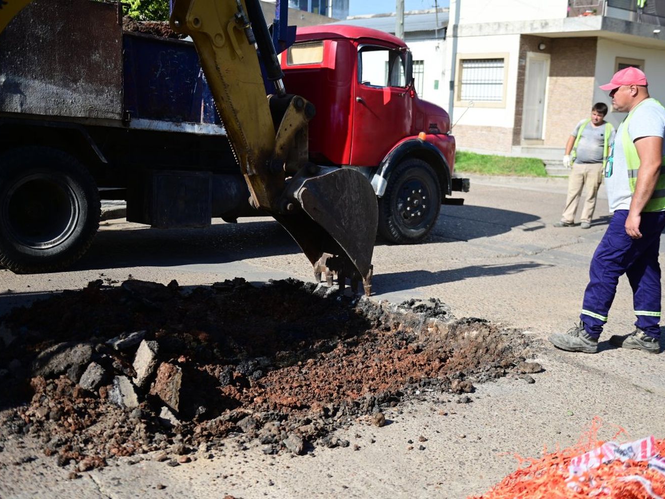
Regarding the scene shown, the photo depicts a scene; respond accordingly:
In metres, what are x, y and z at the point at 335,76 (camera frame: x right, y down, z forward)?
(0.04, -2.14, 9.06)

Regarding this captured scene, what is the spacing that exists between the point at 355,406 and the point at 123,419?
126 cm

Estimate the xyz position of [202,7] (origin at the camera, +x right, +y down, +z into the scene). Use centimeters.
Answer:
(-86, -162, 489)

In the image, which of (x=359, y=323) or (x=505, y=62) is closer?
(x=359, y=323)

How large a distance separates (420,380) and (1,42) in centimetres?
468

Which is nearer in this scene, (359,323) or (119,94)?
(359,323)

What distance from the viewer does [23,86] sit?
6.59m

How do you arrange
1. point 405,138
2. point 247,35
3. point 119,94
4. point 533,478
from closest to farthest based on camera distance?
1. point 533,478
2. point 247,35
3. point 119,94
4. point 405,138

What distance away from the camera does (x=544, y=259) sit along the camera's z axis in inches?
358

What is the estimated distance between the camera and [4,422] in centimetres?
379

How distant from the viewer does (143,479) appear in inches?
130

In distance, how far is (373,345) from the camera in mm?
5320

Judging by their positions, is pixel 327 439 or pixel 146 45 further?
pixel 146 45

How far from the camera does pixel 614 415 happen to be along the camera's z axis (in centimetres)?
419

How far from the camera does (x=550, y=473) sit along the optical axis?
2.72 meters

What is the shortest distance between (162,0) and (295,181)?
5.64 meters

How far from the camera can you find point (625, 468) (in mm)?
2701

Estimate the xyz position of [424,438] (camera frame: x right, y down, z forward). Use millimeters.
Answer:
(482, 987, 3814)

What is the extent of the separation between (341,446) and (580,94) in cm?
2034

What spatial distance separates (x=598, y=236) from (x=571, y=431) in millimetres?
7512

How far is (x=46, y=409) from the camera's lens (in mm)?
3853

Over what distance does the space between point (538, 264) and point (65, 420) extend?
6.29m

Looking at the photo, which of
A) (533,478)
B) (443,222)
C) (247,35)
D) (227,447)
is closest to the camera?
(533,478)
